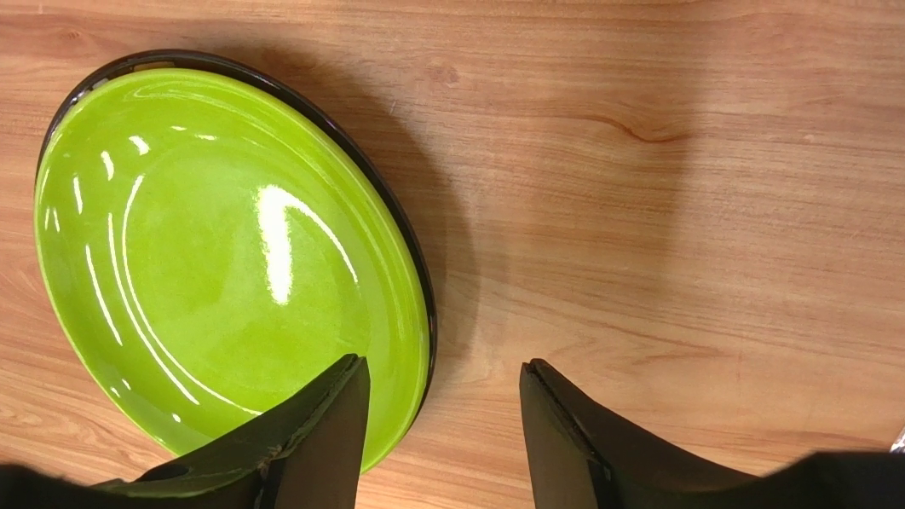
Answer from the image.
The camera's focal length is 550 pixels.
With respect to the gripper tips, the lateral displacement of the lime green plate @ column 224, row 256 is 3.1 inches left.
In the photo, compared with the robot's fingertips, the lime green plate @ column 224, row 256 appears higher.
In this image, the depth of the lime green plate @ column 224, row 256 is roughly 7.8 inches.
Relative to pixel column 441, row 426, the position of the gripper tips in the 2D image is higher.
